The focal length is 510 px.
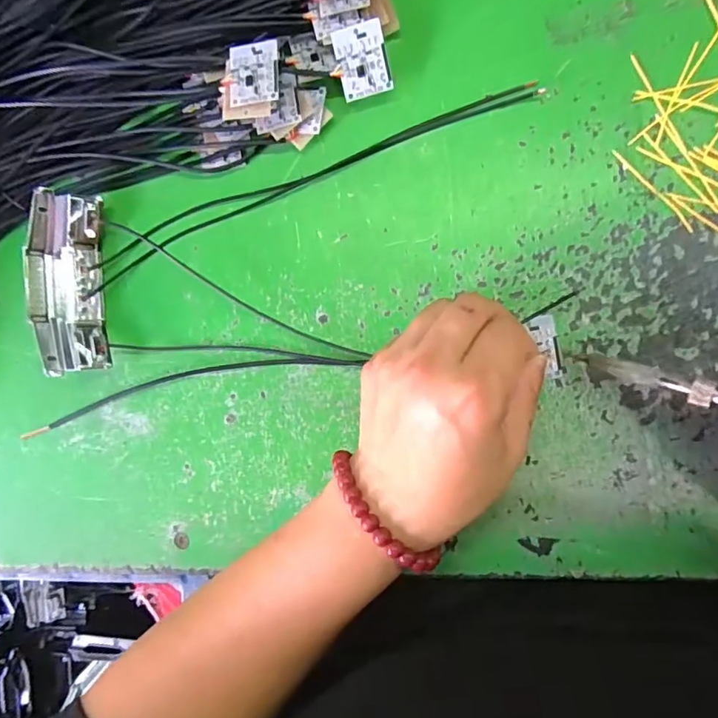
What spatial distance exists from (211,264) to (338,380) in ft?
0.316

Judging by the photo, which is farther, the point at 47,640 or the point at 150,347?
the point at 47,640

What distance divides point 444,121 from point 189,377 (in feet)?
0.648

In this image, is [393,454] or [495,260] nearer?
[393,454]

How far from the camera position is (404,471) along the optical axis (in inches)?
8.61

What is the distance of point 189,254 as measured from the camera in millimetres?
285

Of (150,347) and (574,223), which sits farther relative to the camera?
(150,347)

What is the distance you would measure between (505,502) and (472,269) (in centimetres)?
12.3

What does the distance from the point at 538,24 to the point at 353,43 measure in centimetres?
9.4

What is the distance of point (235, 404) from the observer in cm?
28.7

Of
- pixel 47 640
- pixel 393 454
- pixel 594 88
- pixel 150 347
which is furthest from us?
pixel 47 640

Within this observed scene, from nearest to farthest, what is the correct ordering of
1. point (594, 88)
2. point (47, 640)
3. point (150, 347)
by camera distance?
point (594, 88) < point (150, 347) < point (47, 640)

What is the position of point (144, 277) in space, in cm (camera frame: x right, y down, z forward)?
(-12.3, -4.7, 29.4)

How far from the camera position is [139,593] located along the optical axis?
38.3 cm

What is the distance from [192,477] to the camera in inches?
11.53

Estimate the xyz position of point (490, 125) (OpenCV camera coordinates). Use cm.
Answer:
(6.7, -12.0, 26.2)

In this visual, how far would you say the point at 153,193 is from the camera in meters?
0.293

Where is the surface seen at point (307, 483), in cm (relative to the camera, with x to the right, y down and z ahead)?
(-2.8, 6.9, 28.2)

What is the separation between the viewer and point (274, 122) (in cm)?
26.8

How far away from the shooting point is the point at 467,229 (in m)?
0.265

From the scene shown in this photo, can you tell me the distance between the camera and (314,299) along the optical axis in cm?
27.9

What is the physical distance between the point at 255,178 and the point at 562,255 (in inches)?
6.65

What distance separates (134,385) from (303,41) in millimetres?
212
